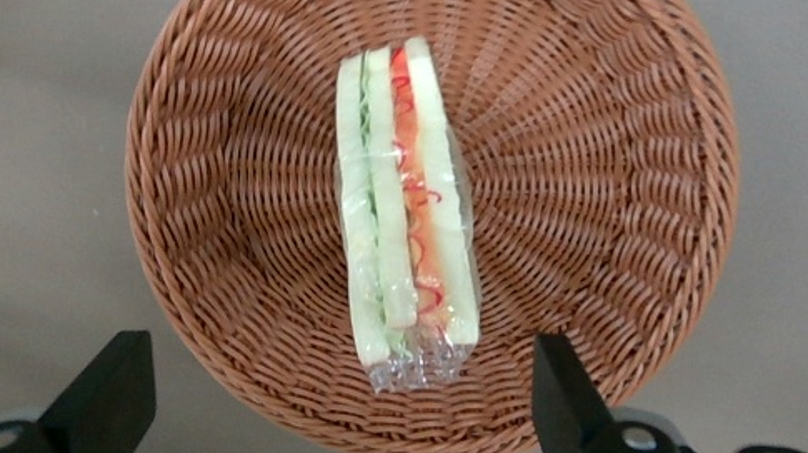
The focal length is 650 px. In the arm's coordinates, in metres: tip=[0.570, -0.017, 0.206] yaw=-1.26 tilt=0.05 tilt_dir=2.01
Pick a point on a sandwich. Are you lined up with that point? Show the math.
Sandwich: at (405, 212)
Where the gripper would land: (376, 223)
Gap right in the picture ~ 0.012 m
Gap up in the picture ~ 0.004 m
Picture right, in the arm's axes = (cos(yaw), sin(yaw)) = (cos(-1.26), sin(-1.26)) = (0.306, -0.952)
Picture up, in the arm's axes = (-sin(yaw), cos(yaw)) = (0.952, 0.306)
Move = gap right * picture right + gap up * picture up = 0.012 * (0.306, -0.952) + 0.004 * (0.952, 0.306) = (0.007, -0.010) m
New position = tip + move = (0.570, -0.017) + (0.007, -0.010) = (0.577, -0.027) m
Distance to move = sqrt(0.007**2 + (-0.010)**2) = 0.012 m
Lined up (within 0.02 m)? 0.012 < 0.02, so yes
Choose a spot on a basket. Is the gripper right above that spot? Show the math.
Basket: at (242, 62)
Where the gripper would land: (376, 223)
Gap right in the picture ~ -0.075 m
Gap up in the picture ~ 0.061 m
Picture right, in the arm's axes = (cos(yaw), sin(yaw)) = (cos(-1.26), sin(-1.26)) = (0.306, -0.952)
Picture up, in the arm's axes = (-sin(yaw), cos(yaw)) = (0.952, 0.306)
Move = gap right * picture right + gap up * picture up = -0.075 * (0.306, -0.952) + 0.061 * (0.952, 0.306) = (0.035, 0.090) m
New position = tip + move = (0.570, -0.017) + (0.035, 0.090) = (0.605, 0.073) m
Distance to move = sqrt(0.035**2 + 0.090**2) = 0.097 m
Lined up (within 0.02 m)? 0.097 >= 0.02, so no
